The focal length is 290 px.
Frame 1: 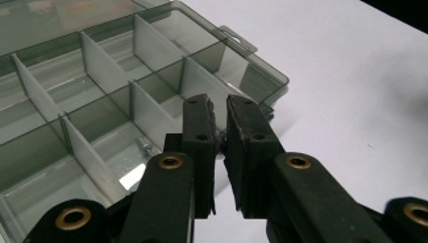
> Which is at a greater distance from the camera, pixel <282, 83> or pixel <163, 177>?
Pixel <282, 83>.
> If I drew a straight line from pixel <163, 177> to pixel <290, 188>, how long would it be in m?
0.029 m.
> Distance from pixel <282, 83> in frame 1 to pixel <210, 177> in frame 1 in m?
0.150 m.
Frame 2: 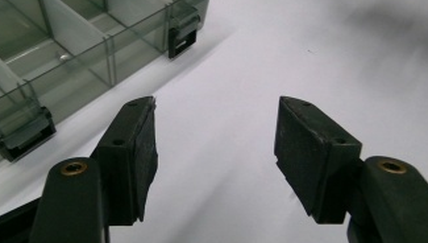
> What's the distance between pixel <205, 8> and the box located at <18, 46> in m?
0.132 m.
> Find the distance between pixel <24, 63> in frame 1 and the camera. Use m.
0.184 m.
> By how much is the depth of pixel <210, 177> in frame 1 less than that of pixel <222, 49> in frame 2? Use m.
0.143 m.
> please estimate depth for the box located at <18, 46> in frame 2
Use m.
0.177 m.
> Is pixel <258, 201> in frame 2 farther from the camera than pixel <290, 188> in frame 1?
Yes.
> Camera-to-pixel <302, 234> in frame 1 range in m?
0.060 m.
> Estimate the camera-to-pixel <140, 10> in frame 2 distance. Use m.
0.193 m.
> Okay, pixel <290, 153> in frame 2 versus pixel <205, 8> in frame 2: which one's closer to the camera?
Pixel <290, 153> in frame 2.
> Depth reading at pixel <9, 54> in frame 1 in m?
0.174 m.
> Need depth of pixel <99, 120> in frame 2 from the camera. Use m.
0.166 m.
